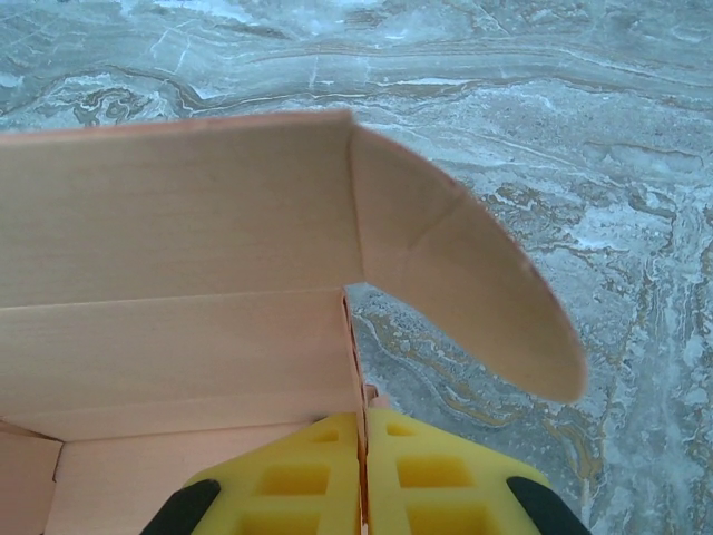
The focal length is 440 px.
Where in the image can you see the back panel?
[179,213]

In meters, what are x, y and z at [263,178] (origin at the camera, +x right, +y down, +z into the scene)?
(-0.013, -0.012, 0.059)

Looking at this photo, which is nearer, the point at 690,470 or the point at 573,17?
the point at 690,470

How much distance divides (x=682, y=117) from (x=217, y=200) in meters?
0.330

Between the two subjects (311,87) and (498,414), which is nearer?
(498,414)

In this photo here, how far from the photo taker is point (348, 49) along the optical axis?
0.330m

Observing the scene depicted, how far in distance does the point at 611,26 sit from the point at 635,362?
0.270 m

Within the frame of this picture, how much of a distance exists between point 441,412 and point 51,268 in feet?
0.548

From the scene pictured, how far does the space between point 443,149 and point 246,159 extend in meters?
0.237

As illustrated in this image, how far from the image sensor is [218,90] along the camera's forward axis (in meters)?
0.314

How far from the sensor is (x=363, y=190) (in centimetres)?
6.1

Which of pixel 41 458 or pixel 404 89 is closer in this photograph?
pixel 41 458

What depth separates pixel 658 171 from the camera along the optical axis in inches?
10.22

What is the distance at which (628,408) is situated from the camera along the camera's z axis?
7.67 inches

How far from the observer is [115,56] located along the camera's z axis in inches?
13.36

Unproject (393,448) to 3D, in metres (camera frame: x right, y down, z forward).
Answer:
(0.006, 0.031, 0.074)

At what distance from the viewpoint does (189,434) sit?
177 millimetres

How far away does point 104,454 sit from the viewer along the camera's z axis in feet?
0.578
